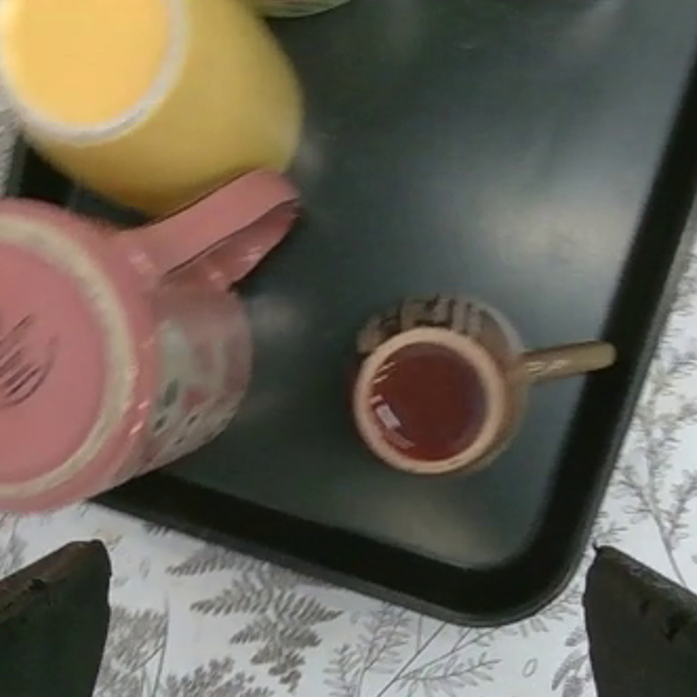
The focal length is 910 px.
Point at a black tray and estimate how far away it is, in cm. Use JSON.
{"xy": [519, 110], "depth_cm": 32.6}
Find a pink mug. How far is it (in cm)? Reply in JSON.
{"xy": [55, 337], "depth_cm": 24.2}
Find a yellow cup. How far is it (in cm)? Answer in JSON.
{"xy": [148, 83], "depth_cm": 24.0}
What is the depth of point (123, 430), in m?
0.241
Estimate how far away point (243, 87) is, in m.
0.273
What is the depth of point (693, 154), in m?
0.312
